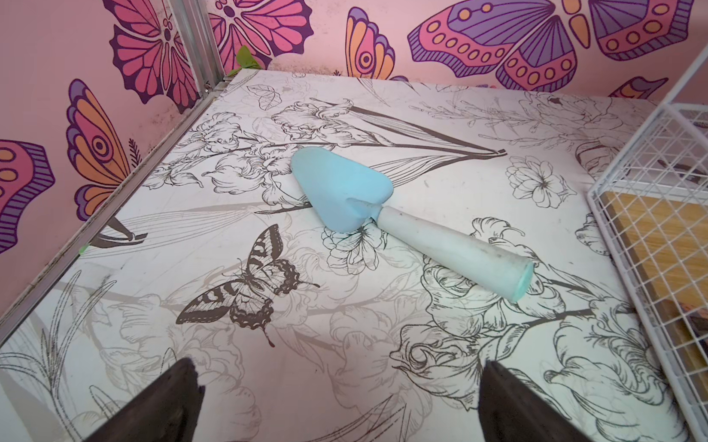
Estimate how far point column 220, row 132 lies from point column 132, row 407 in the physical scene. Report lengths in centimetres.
Measured in 3D, the distance from point column 132, row 407 to point column 220, row 132 is 28.8cm.
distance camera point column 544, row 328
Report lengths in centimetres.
Point column 544, row 328 is at a depth of 18.6cm.
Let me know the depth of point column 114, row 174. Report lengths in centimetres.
Along the camera's viewing axis, point column 114, row 174 is 32.5cm out.
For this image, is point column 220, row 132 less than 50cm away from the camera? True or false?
True
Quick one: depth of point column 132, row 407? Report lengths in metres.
Point column 132, row 407 appears at a camera distance of 0.072m.
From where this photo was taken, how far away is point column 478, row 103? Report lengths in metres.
The depth of point column 478, row 103 is 0.352m.
